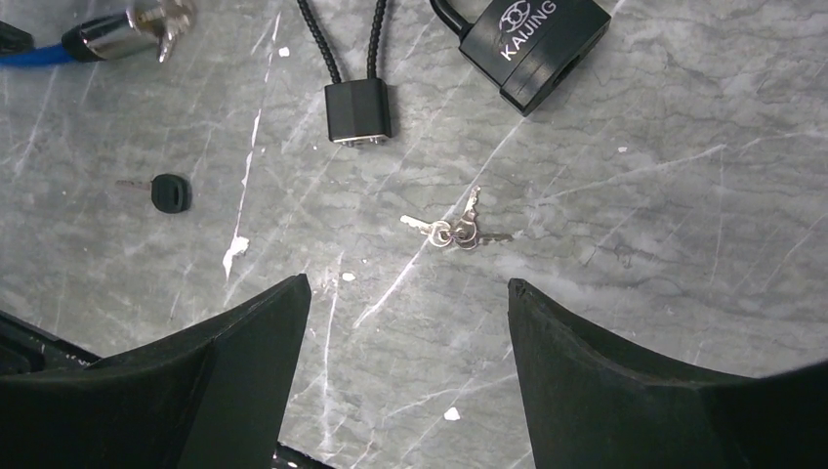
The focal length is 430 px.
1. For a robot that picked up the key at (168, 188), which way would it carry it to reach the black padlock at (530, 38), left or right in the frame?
Right.
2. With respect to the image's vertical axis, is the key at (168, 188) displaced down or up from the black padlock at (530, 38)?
Down.
